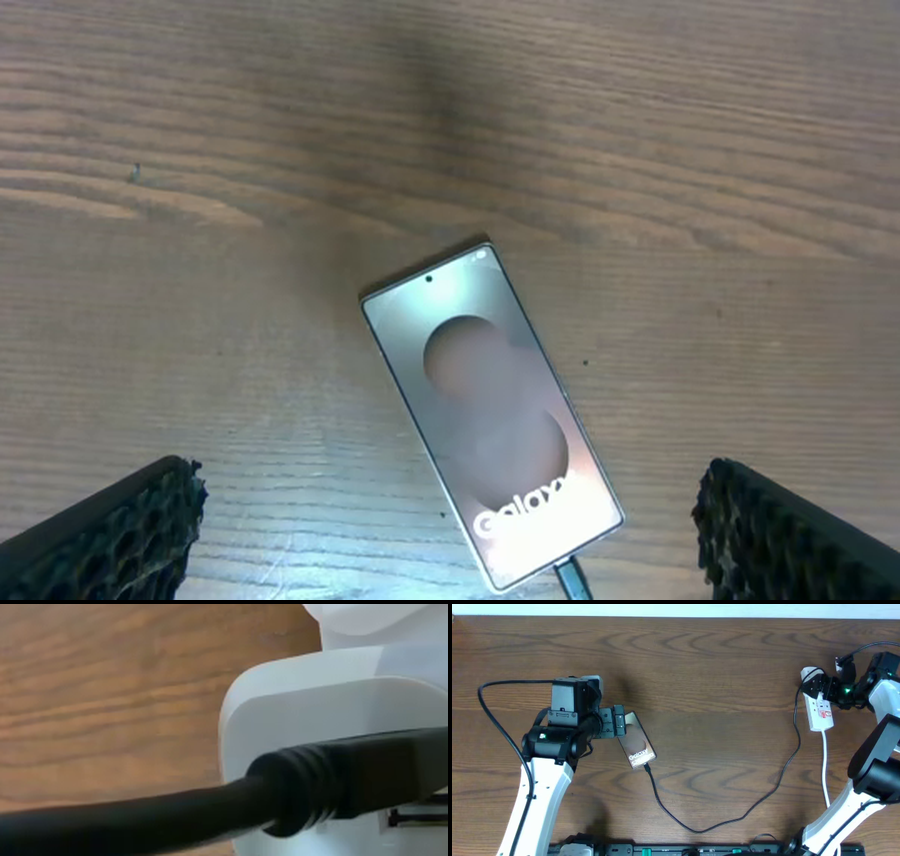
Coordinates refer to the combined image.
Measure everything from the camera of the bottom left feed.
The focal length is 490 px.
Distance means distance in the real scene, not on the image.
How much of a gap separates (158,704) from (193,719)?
1.7 cm

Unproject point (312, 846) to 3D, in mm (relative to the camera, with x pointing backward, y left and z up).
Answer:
(-89, -17, -22)

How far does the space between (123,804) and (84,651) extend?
182 millimetres

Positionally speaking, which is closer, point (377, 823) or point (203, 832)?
point (203, 832)

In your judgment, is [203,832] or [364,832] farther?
[364,832]

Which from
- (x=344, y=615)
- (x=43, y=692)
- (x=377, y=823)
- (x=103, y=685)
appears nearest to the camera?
(x=377, y=823)

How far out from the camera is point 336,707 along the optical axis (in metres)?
0.083

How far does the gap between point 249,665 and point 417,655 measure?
3.50 inches

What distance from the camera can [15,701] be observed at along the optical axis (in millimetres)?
242

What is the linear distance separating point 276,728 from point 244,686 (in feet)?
0.040

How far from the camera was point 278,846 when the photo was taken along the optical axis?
94mm

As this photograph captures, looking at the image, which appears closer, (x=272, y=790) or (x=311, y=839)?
(x=272, y=790)

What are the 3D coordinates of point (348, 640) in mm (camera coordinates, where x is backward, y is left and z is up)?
(-113, -30, 21)

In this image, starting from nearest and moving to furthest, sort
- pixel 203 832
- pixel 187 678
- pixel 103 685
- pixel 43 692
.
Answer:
pixel 203 832, pixel 187 678, pixel 103 685, pixel 43 692

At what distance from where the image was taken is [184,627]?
0.589ft

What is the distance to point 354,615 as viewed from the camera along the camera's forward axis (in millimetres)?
110

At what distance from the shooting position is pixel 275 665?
0.307 ft

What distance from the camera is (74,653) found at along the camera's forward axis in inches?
8.50

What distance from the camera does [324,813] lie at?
0.050 m

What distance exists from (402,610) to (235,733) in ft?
0.150

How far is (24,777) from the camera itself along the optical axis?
0.794 feet

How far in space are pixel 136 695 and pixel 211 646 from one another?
0.133 ft

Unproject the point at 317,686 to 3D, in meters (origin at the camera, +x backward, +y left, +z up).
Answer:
(-0.085, -0.017, 0.008)
